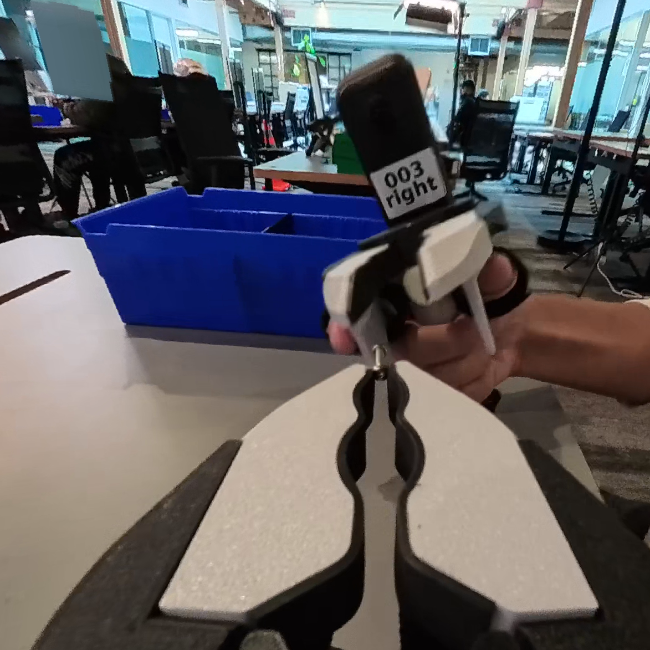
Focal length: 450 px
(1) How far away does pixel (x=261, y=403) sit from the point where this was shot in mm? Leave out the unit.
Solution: 358
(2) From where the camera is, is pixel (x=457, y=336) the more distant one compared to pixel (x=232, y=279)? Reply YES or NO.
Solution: NO.
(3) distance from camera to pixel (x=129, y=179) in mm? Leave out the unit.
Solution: 3866
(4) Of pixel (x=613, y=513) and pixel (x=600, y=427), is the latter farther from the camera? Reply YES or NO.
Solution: YES.
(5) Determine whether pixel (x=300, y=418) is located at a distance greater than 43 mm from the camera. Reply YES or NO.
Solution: YES.
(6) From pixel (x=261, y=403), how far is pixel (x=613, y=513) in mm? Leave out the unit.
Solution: 308
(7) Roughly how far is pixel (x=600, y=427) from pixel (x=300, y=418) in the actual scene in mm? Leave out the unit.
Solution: 1722
